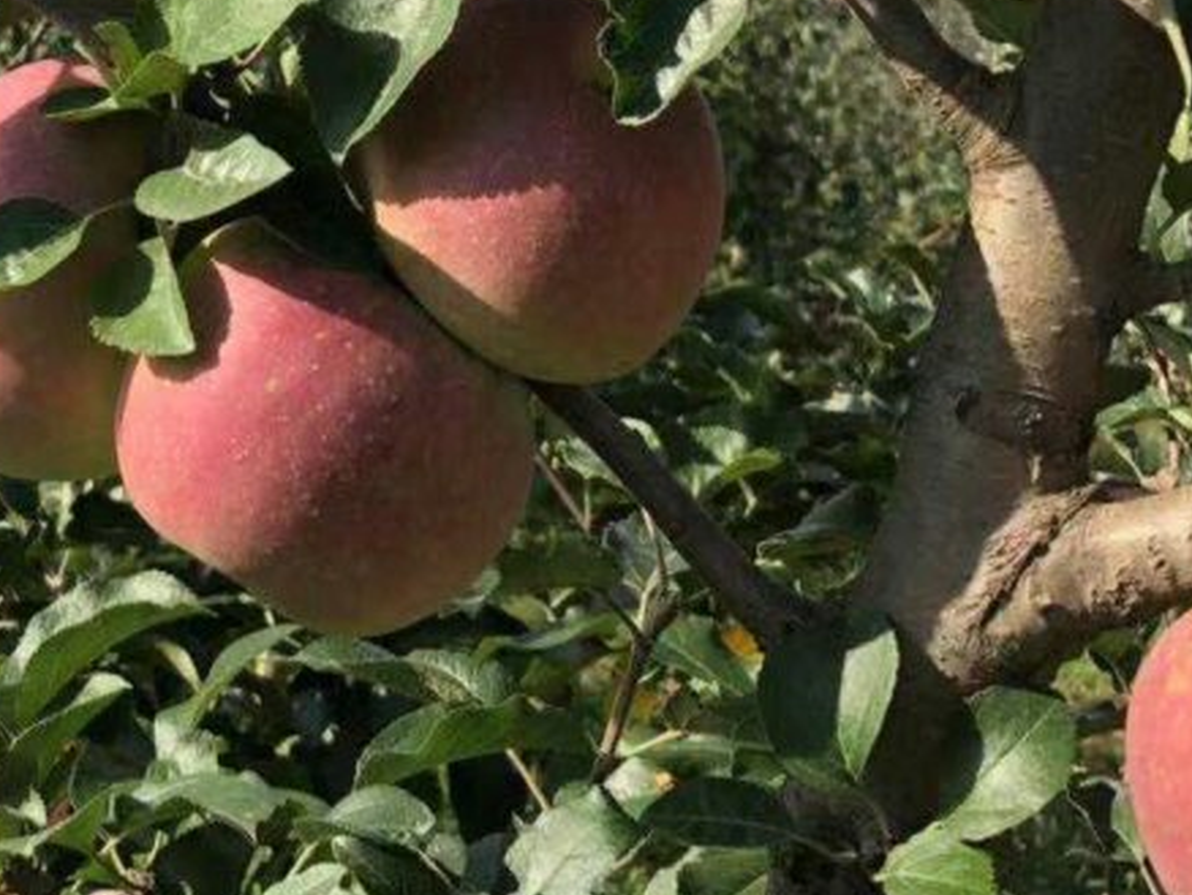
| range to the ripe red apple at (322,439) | 693 millimeters |
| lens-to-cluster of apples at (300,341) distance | 698 millimeters |
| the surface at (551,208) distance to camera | 681 millimeters |
